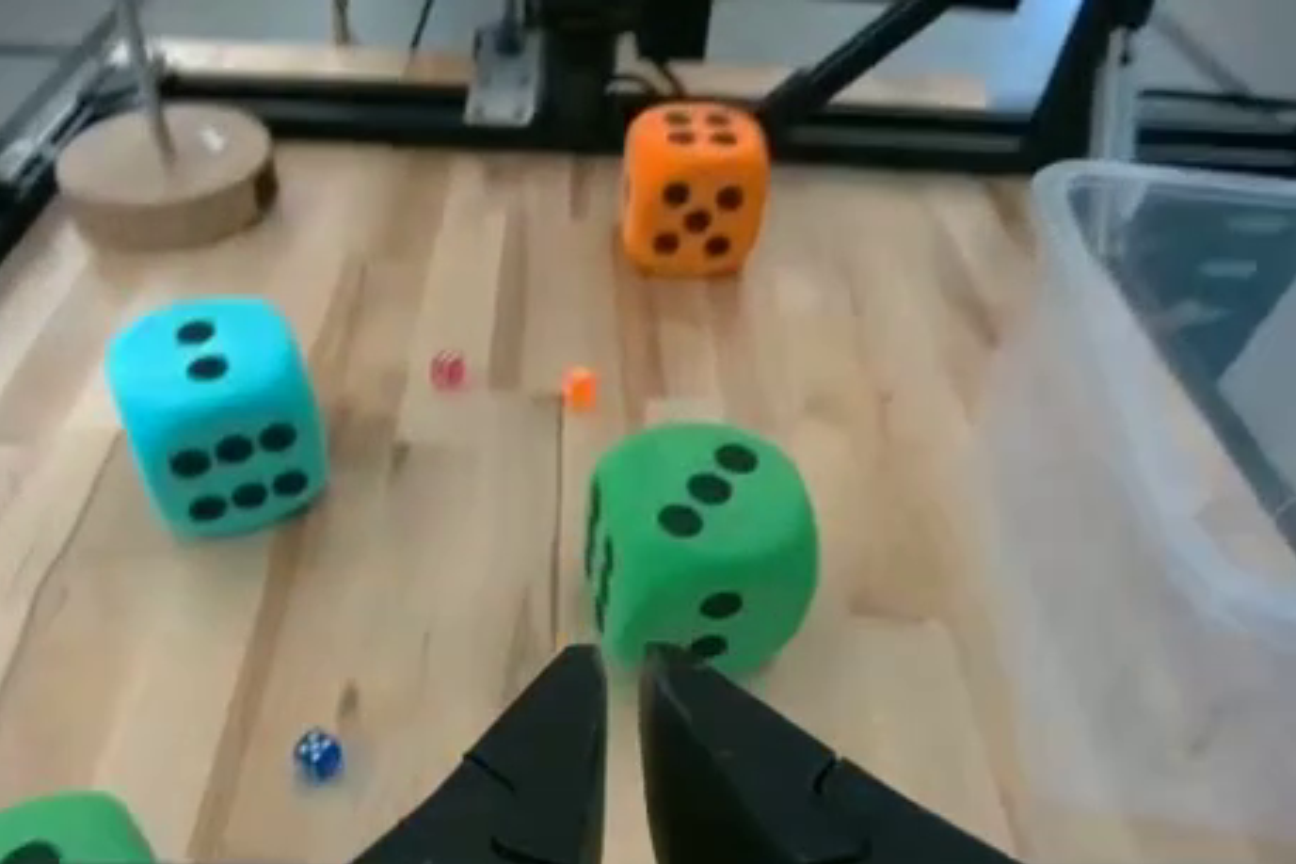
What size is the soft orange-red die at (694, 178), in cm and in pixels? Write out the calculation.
Actual size: about 10.4 cm
Edges: (694, 103), (694, 275)
Apparent size = 275 - 103 = 172 px
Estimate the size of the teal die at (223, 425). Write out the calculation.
Actual size: about 10.8 cm
Edges: (182, 302), (257, 527)
Apparent size = sqrt((257 - 182)^2 + (527 - 302)^2) = 237 px
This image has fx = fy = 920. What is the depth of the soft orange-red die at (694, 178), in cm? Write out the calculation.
Depth = focal length * actual size / apparent size = 920 * 10.4 / 172 = 55.6 cm
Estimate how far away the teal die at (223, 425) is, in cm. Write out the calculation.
Depth = focal length * actual size / apparent size = 920 * 10.8 / 237 = 41.9 cm
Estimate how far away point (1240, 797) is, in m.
0.333
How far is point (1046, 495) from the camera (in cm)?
38.7
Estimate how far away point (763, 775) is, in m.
0.072
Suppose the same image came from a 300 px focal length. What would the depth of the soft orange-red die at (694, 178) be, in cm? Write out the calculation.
Depth = focal length * actual size / apparent size = 300 * 10.4 / 172 = 18.1 cm
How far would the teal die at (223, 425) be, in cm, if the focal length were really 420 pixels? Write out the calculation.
Depth = focal length * actual size / apparent size = 420 * 10.8 / 237 = 19.1 cm
